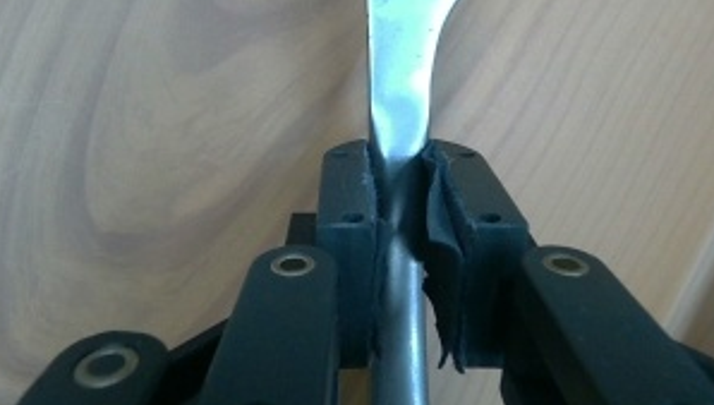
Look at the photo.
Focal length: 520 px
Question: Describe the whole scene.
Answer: A black two-jaw gripper reaches in from the bottom of the view, with a shiny metal utensil running between its jaws. The dark lining on the jaws looks torn and ragged, especially on the right. Behind it is a light brown wood-grain surface.

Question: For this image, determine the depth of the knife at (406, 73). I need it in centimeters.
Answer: 9.8 cm

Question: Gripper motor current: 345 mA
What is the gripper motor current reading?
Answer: 345 mA

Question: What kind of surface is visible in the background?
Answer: The background is a light brown surface with a wood grain pattern.

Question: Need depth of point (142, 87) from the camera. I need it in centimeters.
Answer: 11.2 cm

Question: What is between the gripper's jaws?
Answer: A shiny silver metal utensil that looks like a table knife is between the jaws.

